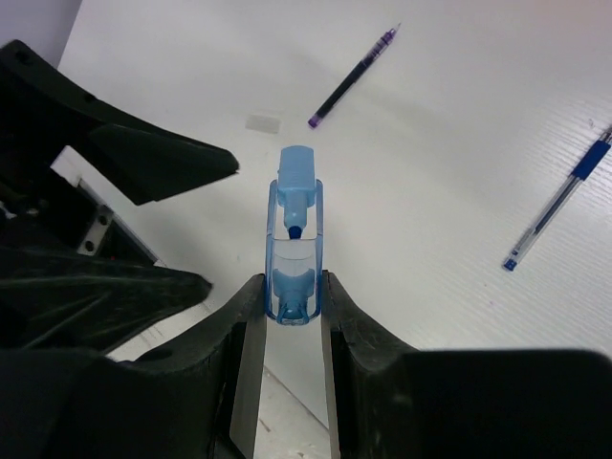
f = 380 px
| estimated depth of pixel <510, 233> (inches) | 11.8 |
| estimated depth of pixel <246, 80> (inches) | 16.5 |
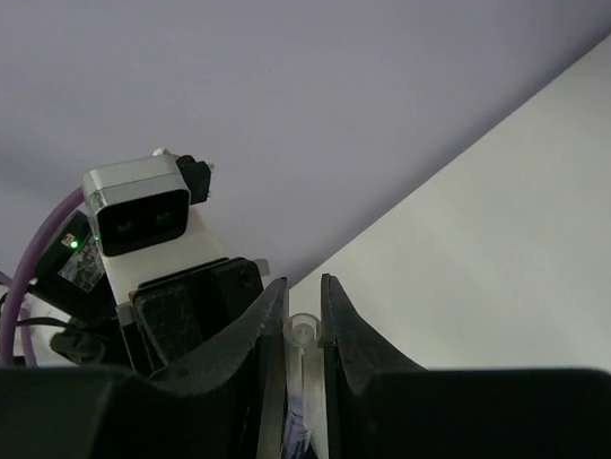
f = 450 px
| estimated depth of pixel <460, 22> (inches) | 24.3 |
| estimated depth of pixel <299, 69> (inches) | 24.3 |
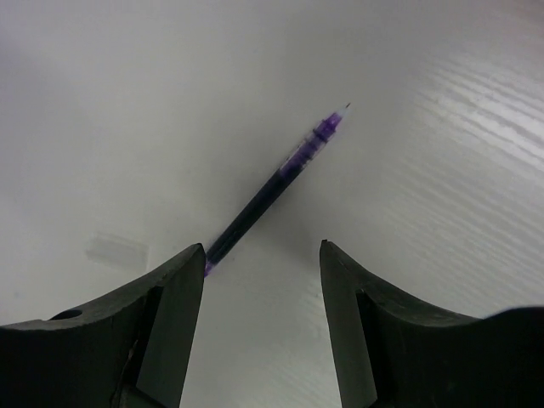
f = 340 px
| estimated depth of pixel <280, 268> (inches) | 7.2 |
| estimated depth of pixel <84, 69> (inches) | 8.0 |
